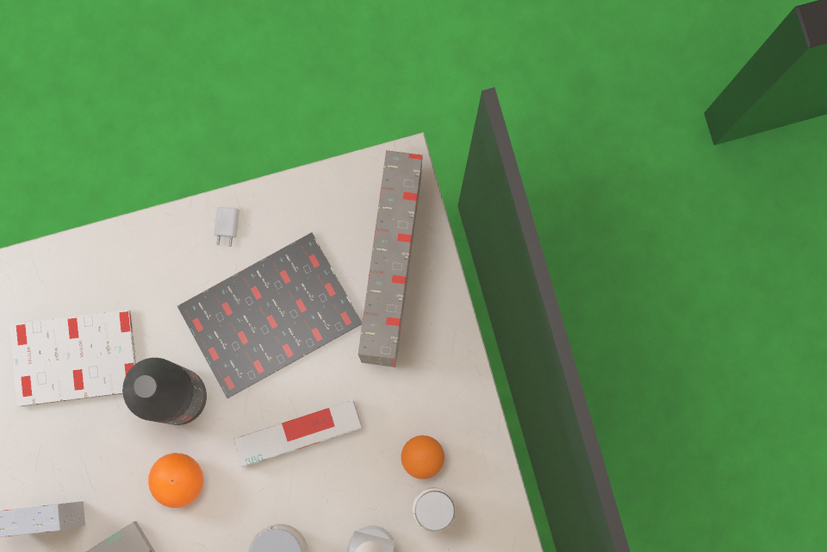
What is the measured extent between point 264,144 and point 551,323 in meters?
1.272

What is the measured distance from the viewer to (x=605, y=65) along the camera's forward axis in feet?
11.258

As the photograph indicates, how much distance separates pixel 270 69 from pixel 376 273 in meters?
1.282

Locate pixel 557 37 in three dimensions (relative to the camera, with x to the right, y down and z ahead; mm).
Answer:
(314, -518, 3438)

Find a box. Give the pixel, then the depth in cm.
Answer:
(390, 259), 225.4 cm

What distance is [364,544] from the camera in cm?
219.8

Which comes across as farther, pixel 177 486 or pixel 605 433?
pixel 605 433

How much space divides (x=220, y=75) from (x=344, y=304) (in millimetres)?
1148

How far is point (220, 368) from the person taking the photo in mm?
2415

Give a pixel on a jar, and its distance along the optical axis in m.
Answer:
(434,510), 2.271 m

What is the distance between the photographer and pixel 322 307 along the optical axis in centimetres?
242.7

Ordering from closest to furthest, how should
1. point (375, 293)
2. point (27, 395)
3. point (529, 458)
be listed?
point (375, 293), point (27, 395), point (529, 458)

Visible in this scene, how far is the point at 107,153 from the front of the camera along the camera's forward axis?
340.2 cm

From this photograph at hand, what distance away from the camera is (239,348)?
2.419 m

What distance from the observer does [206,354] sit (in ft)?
7.931

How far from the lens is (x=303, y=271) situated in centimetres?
243.3

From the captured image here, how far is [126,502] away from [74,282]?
1.137 ft

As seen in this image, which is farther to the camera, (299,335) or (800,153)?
(800,153)

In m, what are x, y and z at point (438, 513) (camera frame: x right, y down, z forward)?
(0.036, 0.341, 2.270)
